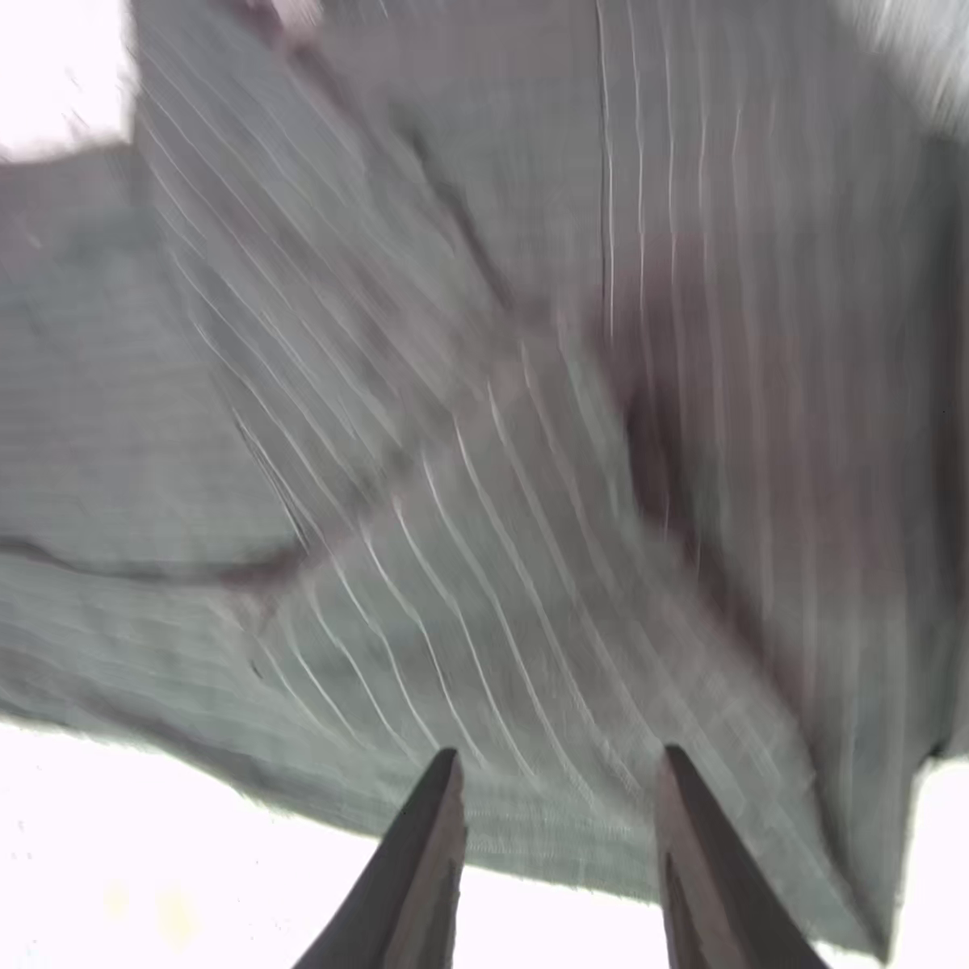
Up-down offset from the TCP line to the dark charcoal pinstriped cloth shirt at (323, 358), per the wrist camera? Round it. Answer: 2 cm up
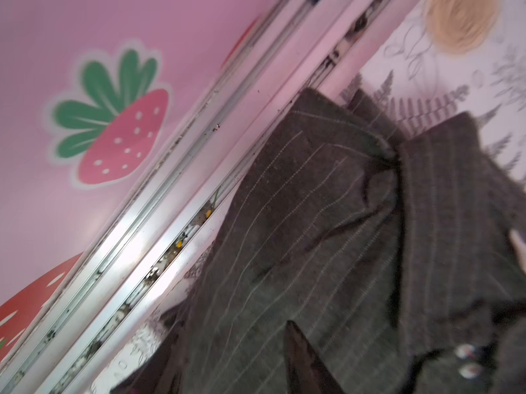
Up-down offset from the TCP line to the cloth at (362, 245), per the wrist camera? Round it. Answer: 2 cm up
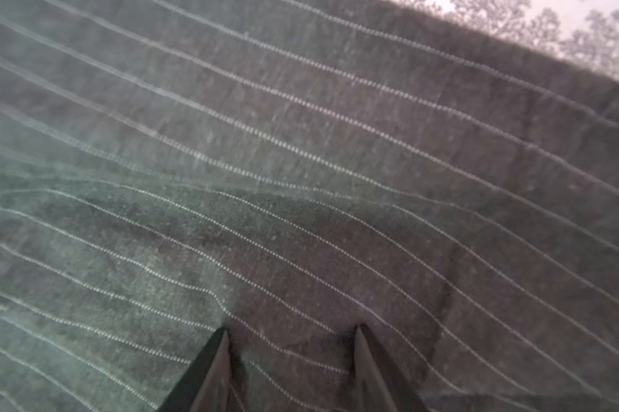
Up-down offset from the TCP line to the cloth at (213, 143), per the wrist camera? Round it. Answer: 6 cm up
